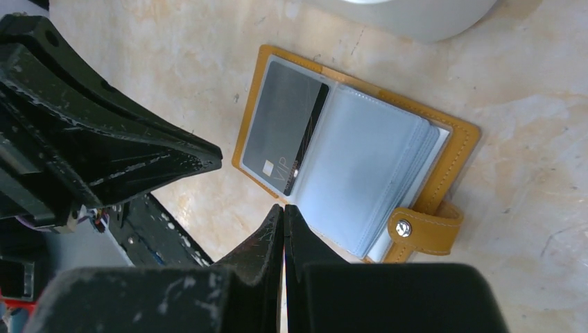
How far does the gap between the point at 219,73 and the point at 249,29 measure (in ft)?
0.162

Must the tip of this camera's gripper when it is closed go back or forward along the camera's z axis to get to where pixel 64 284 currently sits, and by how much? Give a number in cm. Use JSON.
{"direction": "back", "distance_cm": 11.6}

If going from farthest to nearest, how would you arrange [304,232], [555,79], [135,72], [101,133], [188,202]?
[135,72]
[188,202]
[101,133]
[555,79]
[304,232]

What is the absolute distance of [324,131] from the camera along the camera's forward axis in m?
0.194

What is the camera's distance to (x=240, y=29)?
24.5 centimetres

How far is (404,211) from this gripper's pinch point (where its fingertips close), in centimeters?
6.7

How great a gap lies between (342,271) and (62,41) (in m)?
0.191

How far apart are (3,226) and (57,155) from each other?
2.453 ft

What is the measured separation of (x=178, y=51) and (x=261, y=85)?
131 millimetres

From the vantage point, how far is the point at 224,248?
0.295 metres

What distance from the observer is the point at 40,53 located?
0.140 m

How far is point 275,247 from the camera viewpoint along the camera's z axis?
91mm

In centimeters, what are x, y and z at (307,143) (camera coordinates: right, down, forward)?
(0.9, -1.7, 20.5)

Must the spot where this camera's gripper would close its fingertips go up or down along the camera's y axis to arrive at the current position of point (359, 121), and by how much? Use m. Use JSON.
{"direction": "up", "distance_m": 0.048}

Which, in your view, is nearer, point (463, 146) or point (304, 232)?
point (304, 232)

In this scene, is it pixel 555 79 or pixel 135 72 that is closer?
pixel 555 79

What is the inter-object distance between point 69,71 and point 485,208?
0.734 feet

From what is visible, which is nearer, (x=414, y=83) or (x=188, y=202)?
(x=414, y=83)

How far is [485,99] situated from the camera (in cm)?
14.7

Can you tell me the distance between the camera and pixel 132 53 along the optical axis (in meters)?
0.362

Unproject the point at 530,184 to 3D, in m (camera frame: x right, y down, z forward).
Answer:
(0.112, 0.007, 0.140)

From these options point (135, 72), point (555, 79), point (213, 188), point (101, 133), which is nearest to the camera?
point (555, 79)

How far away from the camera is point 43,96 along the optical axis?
0.131 meters

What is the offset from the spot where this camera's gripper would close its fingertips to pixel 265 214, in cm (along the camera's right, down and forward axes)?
(-2.1, 1.9, 10.5)

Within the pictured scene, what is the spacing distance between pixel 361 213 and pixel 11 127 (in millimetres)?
181

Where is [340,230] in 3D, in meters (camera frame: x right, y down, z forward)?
(0.030, 0.040, 0.193)

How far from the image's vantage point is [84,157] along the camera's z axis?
0.172 m
